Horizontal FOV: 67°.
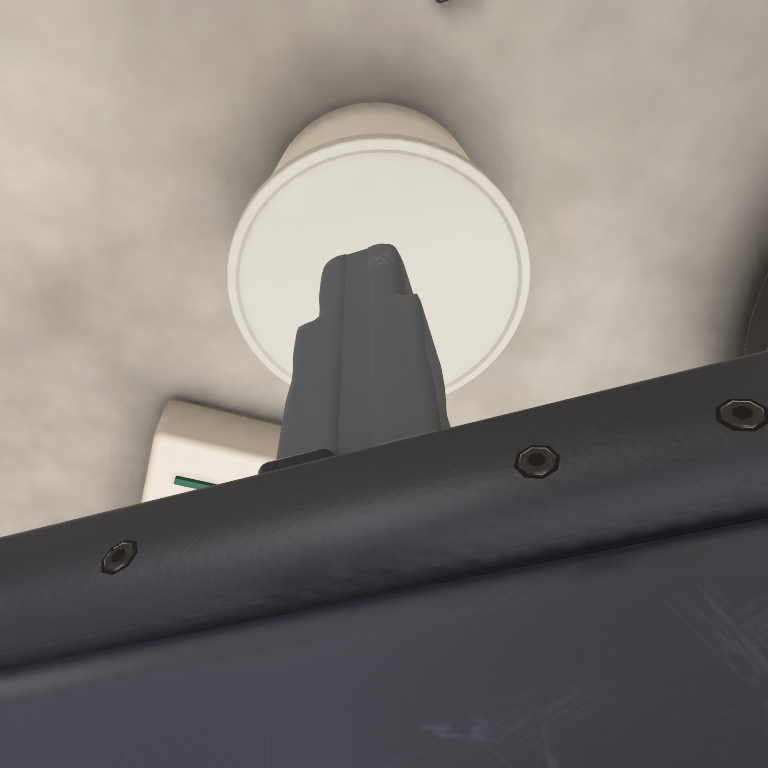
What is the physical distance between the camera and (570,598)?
0.05 meters

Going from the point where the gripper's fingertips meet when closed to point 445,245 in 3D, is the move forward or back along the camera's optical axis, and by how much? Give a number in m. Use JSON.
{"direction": "forward", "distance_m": 0.157}

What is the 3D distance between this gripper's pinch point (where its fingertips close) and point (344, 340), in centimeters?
4.1

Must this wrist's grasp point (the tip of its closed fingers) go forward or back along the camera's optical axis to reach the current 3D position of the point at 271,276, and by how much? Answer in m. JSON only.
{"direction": "forward", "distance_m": 0.165}

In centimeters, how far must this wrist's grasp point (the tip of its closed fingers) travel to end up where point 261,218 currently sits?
16.7

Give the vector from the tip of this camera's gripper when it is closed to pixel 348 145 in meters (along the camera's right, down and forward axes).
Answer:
(-0.013, -0.087, 0.122)

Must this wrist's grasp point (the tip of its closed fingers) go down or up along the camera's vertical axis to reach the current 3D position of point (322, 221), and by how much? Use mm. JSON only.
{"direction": "up", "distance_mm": 57}

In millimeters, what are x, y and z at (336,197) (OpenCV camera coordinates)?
(-24, -94, 293)

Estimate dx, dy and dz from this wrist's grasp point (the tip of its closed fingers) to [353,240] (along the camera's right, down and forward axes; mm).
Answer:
(-12, -49, 154)

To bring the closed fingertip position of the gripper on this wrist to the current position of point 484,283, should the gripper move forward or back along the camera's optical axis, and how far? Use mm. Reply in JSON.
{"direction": "forward", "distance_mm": 173}

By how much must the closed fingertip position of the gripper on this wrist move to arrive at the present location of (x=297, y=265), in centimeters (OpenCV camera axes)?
(-4.3, -3.8, 16.1)

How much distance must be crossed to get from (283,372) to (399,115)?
0.17 m

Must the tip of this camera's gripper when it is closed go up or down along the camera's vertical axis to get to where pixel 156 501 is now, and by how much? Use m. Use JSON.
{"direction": "down", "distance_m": 0.042}

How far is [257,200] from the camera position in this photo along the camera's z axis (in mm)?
290

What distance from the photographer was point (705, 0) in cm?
34.7

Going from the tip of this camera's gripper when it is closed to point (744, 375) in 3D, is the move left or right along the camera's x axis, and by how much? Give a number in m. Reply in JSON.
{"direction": "right", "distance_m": 0.042}

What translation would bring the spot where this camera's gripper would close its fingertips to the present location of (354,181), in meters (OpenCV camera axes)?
(-0.011, -0.074, 0.134)

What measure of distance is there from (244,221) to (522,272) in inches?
5.97

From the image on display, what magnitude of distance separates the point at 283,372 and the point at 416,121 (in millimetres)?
170

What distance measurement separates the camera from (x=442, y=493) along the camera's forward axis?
0.204ft
